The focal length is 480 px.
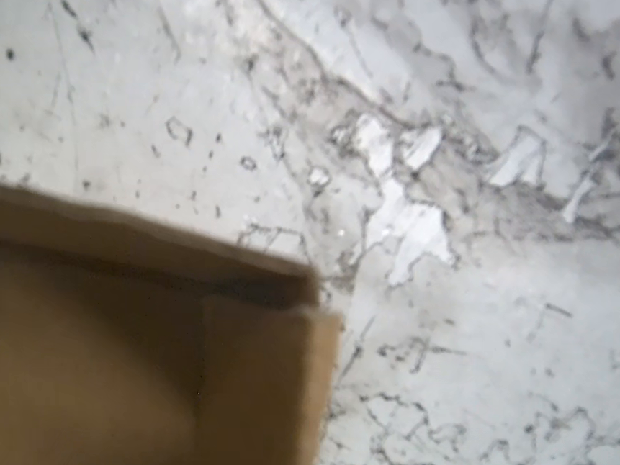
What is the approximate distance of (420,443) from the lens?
97 mm

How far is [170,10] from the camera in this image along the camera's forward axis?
0.285ft

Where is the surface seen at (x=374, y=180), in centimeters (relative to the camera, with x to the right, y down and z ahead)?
(1.1, -0.8, 9.7)

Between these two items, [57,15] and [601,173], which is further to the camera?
[601,173]

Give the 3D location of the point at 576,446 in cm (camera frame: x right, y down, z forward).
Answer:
(5.1, 4.0, 10.6)

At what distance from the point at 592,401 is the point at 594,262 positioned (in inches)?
1.00

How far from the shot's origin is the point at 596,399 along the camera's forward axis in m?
0.11

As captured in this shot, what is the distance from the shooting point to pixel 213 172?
88 millimetres

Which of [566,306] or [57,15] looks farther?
[566,306]

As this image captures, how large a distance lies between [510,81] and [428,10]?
19 millimetres

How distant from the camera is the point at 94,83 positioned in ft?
0.27

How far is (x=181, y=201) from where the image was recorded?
86mm

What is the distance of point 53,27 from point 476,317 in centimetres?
9.1

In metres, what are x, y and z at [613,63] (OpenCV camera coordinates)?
(0.052, -0.027, 0.111)

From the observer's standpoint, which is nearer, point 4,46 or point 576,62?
point 4,46

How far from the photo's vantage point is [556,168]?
4.22 inches

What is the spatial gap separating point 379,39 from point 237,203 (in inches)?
1.45

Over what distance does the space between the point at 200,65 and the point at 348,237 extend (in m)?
0.04

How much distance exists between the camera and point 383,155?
0.319 ft

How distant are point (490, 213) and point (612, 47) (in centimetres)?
3.5

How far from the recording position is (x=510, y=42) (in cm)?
10.5
